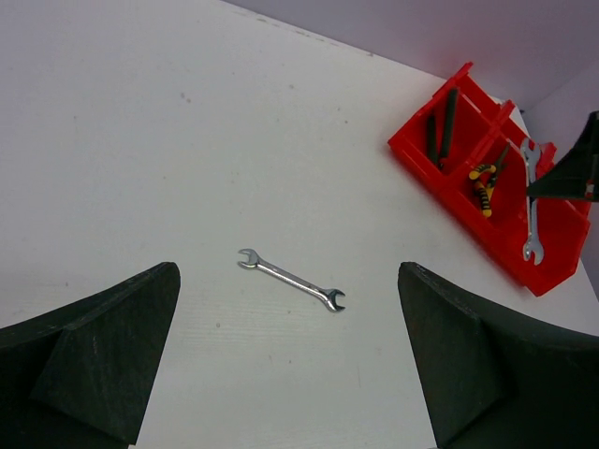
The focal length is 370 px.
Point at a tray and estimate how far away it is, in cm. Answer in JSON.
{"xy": [553, 272], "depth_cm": 59.7}
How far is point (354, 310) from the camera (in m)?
0.464
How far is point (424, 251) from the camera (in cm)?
55.6
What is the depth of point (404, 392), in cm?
44.5
